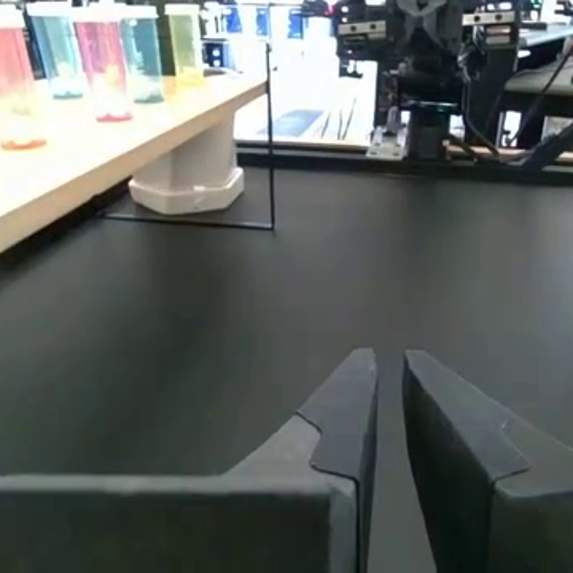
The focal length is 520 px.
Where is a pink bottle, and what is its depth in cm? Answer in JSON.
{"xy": [113, 97], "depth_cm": 30.8}
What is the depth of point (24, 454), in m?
0.272
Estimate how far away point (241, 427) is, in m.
0.293
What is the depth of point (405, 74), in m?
0.656
